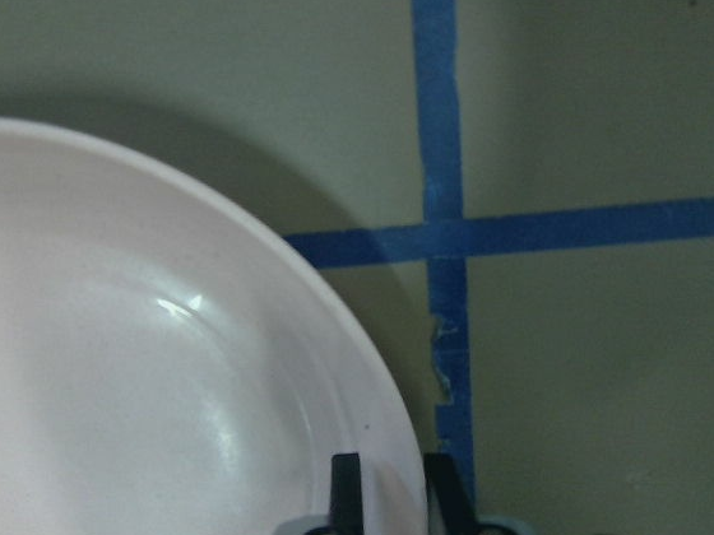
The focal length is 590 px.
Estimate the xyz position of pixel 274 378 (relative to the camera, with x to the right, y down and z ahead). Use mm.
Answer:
(-22, 30, 156)

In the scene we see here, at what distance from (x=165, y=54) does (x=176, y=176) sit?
0.033 metres

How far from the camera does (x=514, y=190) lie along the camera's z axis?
0.479ft

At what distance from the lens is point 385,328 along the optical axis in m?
0.157

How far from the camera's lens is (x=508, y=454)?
0.167 m

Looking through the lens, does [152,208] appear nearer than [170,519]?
Yes

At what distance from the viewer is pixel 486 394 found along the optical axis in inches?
6.36

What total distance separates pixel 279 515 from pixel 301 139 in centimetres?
10.4

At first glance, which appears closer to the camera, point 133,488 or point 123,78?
point 123,78

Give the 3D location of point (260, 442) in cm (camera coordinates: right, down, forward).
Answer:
(-2.7, 4.8, 16.2)

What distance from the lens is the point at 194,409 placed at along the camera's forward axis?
0.160 metres

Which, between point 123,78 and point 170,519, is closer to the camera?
point 123,78

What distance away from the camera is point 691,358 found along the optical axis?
0.512ft

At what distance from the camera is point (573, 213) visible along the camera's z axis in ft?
0.482

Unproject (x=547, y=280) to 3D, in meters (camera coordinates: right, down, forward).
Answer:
(0.049, 0.003, 0.152)

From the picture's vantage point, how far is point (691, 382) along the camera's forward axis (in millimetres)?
158

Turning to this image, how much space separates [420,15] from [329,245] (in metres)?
0.058

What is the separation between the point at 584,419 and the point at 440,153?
8.3 centimetres

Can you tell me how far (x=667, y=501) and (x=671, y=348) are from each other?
48 mm

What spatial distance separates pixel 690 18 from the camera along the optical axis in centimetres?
13.4
